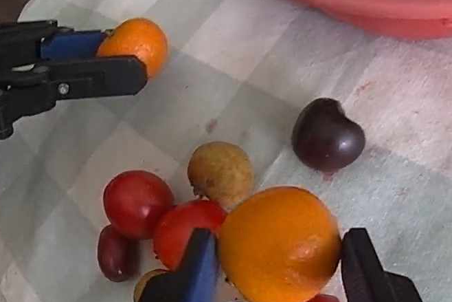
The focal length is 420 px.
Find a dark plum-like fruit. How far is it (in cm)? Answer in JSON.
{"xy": [328, 141], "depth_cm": 16.4}
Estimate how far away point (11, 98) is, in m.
0.15
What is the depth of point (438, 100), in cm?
17.7
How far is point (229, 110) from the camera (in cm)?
21.2
